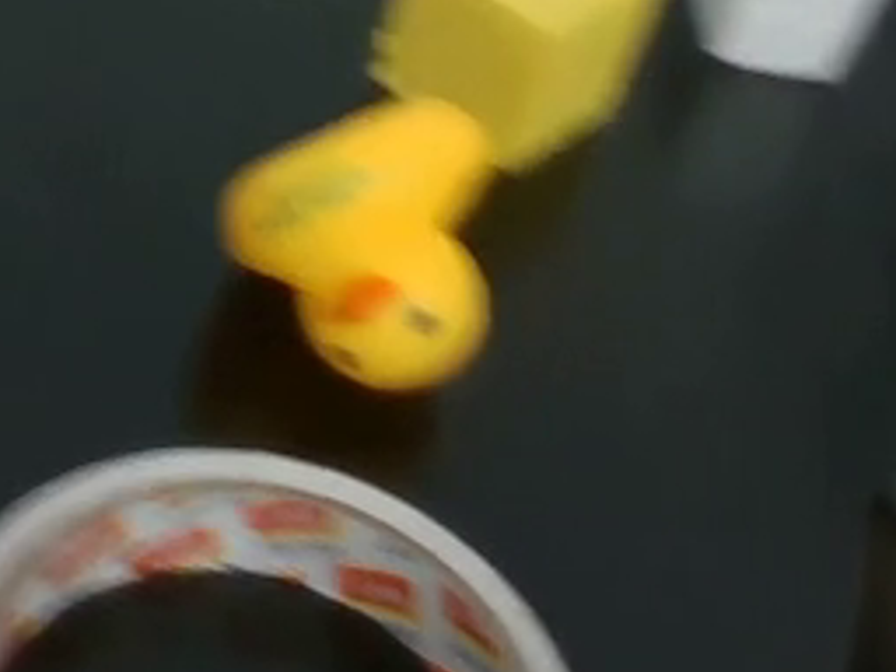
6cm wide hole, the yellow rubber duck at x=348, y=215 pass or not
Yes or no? Yes.
